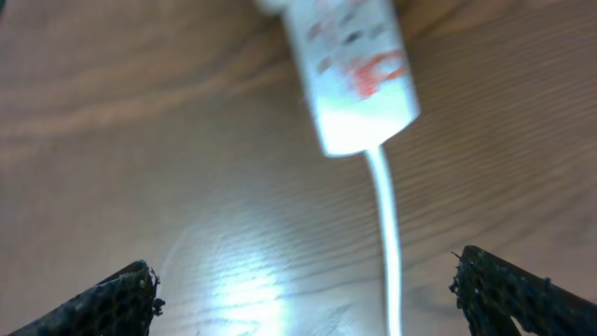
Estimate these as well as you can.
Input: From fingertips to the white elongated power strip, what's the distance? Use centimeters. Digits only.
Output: 15.8
